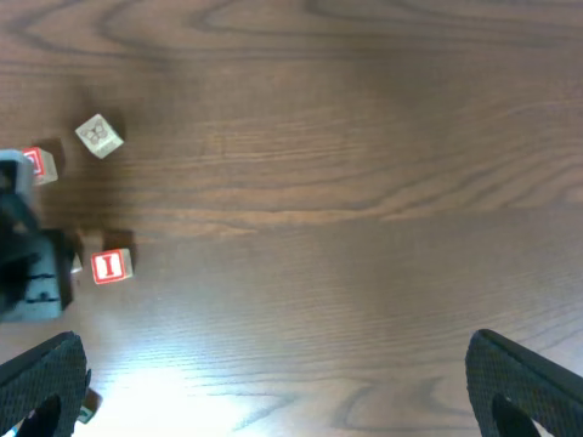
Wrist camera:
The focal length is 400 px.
From the lens, the block near column 100, row 138 is about 400mm away.
The width across the block near column 100, row 138 works out to 32mm.
